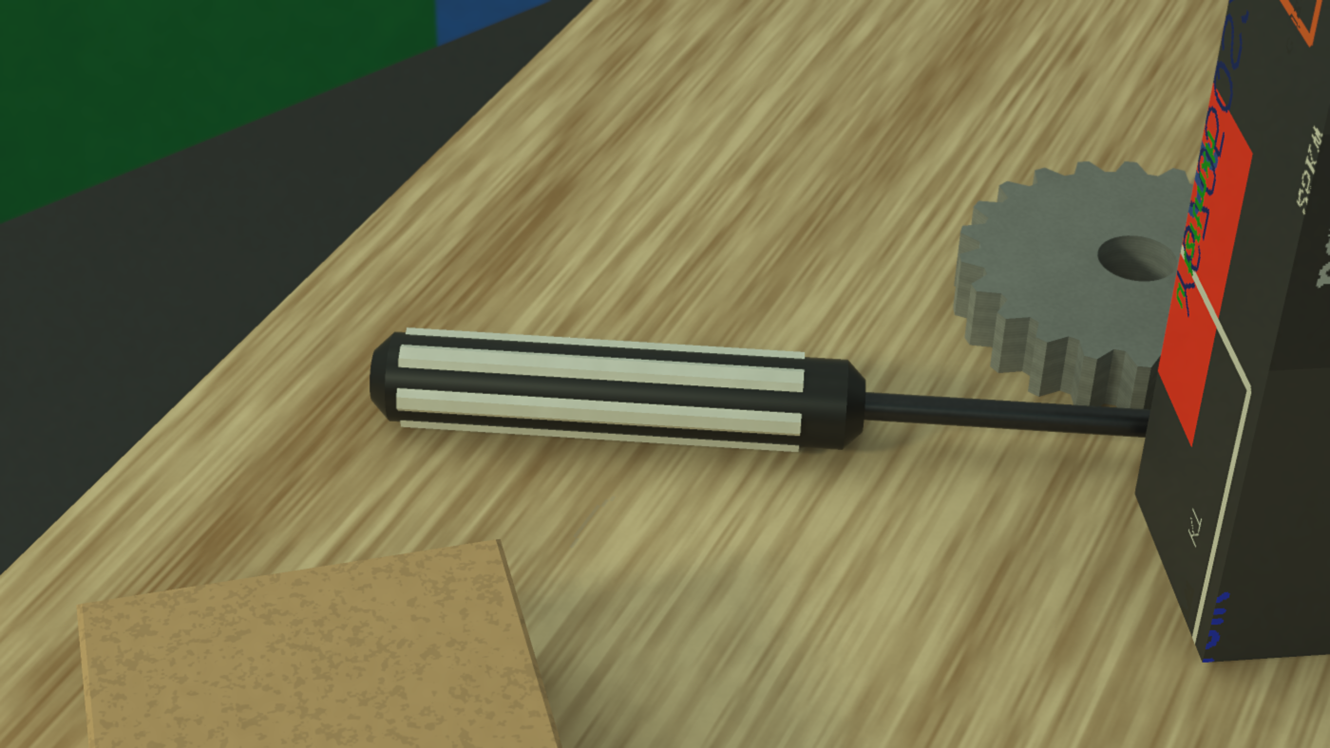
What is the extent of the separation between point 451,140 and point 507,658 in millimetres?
164

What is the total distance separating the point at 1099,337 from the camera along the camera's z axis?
0.388m

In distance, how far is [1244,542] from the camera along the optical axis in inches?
13.00

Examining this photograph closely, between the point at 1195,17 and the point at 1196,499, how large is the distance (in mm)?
181

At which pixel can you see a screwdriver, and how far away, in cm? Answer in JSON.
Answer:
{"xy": [674, 394], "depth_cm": 37.3}

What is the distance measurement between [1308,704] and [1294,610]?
14 millimetres

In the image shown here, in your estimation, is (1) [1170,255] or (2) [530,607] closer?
(2) [530,607]

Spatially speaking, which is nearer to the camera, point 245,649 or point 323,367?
point 245,649

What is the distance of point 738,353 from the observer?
0.377 m

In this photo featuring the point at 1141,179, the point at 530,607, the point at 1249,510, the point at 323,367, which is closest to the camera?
the point at 1249,510

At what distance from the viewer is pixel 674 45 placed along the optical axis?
0.481 meters

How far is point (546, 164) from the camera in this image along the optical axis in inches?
17.55

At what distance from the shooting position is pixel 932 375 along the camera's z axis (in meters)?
0.398

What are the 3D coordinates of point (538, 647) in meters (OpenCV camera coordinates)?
(-0.019, 0.040, 0.345)

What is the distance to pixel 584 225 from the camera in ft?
1.412

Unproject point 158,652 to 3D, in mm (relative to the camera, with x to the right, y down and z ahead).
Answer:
(-66, 36, 310)

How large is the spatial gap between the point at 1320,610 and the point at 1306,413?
3.9 cm

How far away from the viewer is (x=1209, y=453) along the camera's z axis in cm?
33.6
